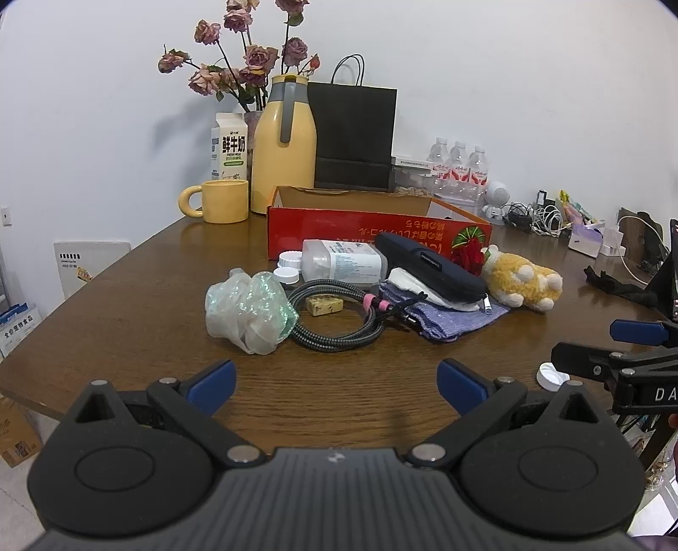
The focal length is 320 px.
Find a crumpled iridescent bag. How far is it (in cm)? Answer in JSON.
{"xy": [248, 311], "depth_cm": 21.3}
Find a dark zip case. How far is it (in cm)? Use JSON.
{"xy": [428, 265], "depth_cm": 30.3}
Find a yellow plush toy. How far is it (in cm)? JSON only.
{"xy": [519, 282], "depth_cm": 30.5}
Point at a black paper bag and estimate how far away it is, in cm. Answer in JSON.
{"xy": [352, 135], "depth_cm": 72.4}
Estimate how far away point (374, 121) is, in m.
0.704
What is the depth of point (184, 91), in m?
0.734
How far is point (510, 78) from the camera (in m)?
0.737
